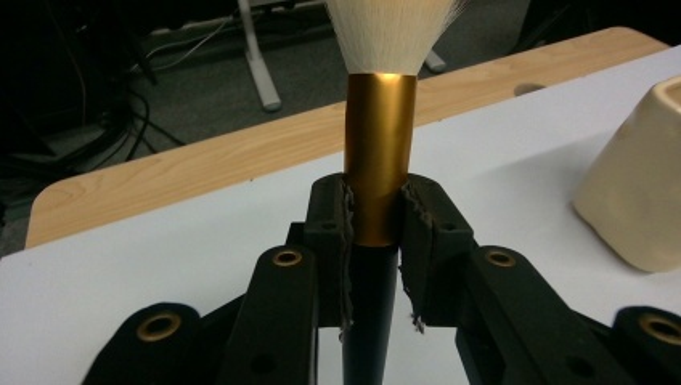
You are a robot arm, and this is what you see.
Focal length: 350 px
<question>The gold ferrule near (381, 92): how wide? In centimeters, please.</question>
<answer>approximately 1.6 cm</answer>
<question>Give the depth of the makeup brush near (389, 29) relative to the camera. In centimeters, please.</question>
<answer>approximately 7.4 cm</answer>
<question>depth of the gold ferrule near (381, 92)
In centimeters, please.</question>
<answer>approximately 7.7 cm</answer>
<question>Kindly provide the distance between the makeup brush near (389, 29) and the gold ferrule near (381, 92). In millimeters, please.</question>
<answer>approximately 13 mm</answer>
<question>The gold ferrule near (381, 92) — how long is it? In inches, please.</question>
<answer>approximately 1.6 in</answer>
